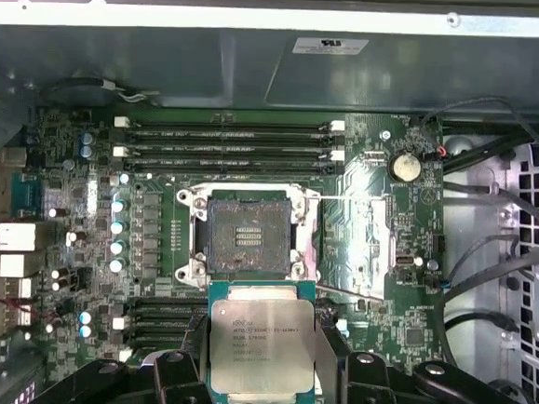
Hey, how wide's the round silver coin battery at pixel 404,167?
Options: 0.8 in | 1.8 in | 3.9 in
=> 0.8 in
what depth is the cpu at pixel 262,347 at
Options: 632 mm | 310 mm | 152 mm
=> 152 mm
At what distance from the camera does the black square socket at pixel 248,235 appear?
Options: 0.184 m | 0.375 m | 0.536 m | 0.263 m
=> 0.263 m
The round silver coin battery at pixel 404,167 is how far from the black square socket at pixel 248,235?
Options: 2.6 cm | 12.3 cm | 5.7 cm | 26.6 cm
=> 12.3 cm
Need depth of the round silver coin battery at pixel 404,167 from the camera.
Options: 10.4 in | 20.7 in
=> 10.4 in
